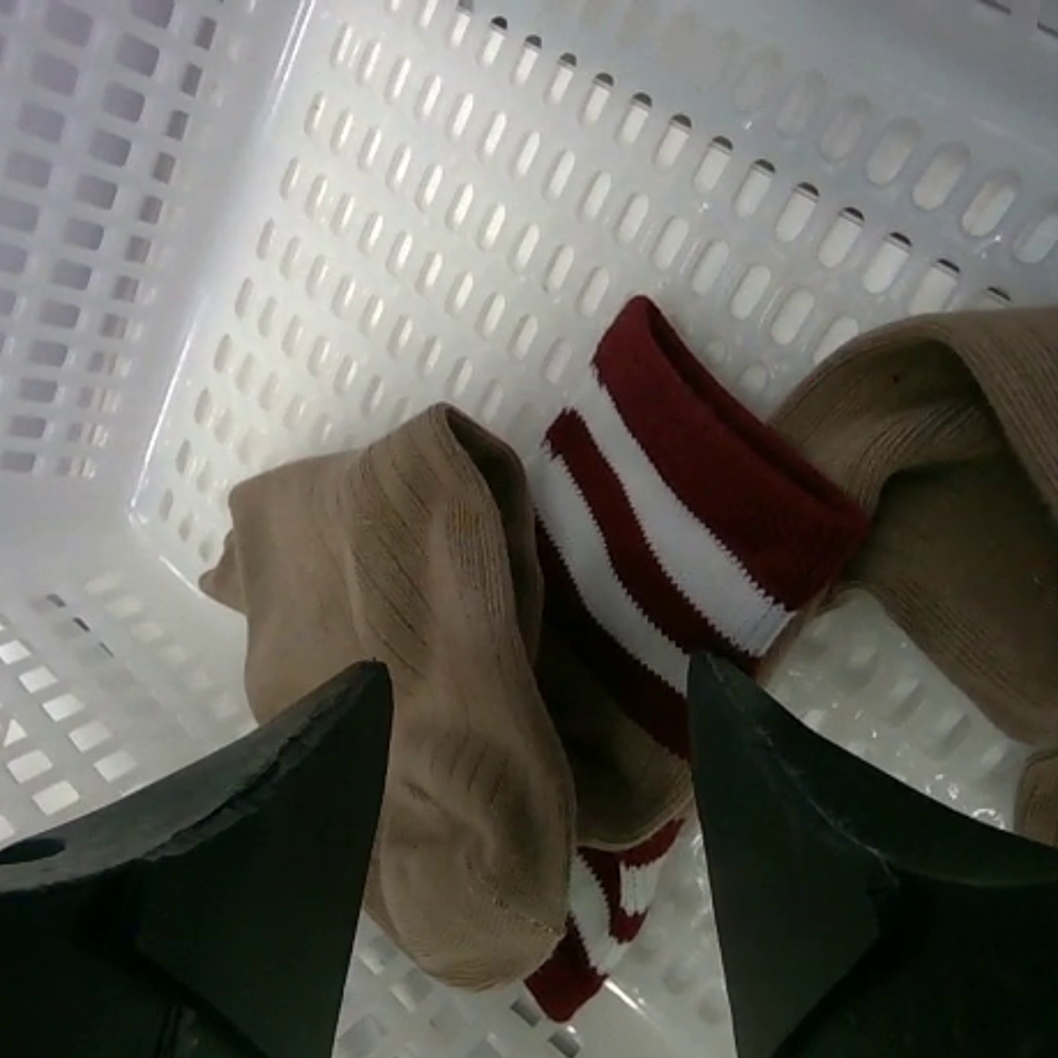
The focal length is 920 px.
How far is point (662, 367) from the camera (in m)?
0.161
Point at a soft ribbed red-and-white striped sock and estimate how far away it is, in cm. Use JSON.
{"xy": [690, 531], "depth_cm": 15.7}
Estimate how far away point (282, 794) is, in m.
0.095
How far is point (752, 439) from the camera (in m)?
0.153
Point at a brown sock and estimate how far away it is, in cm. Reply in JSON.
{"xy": [388, 552], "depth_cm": 17.5}
